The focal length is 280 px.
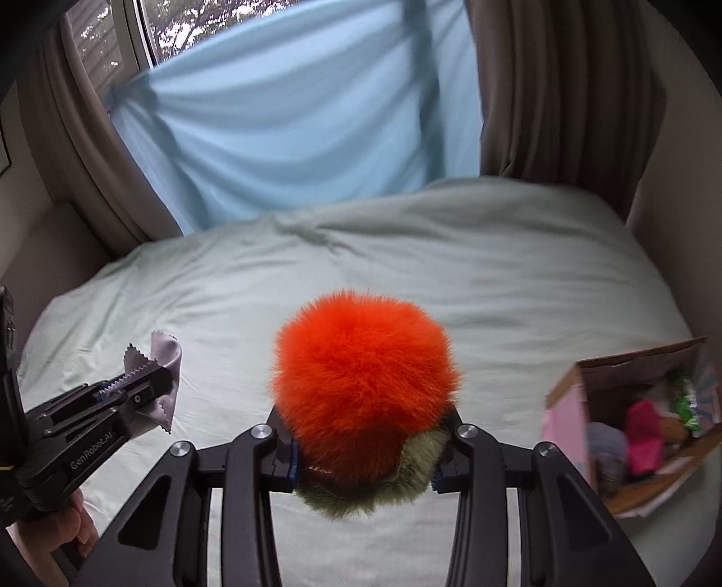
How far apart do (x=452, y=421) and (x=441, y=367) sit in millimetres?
20

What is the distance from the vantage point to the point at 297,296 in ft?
1.636

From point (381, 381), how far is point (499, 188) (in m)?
0.614

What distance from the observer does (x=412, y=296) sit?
44.8 centimetres

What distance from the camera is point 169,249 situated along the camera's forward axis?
2.422 feet

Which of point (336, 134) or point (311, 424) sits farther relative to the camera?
point (336, 134)

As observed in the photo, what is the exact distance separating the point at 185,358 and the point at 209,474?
0.495 m

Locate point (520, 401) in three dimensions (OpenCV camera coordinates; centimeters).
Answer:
(20.7, 11.9, 30.5)

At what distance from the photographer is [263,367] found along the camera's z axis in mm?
415

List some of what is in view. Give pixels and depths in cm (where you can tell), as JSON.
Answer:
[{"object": "fluffy orange pom-pom", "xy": [361, 379], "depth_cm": 7.6}, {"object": "cloth", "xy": [165, 361]}, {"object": "open cardboard box", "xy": [573, 384], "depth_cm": 21.7}]

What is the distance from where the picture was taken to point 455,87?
58.0 centimetres

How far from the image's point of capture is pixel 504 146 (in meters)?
0.523

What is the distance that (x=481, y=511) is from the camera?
4.4 centimetres

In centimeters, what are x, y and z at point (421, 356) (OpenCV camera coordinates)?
(1.8, 1.4, 8.2)

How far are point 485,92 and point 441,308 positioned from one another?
531mm

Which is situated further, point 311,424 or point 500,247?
point 500,247

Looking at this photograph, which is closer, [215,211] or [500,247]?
[500,247]

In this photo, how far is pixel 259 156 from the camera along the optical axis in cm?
78.1
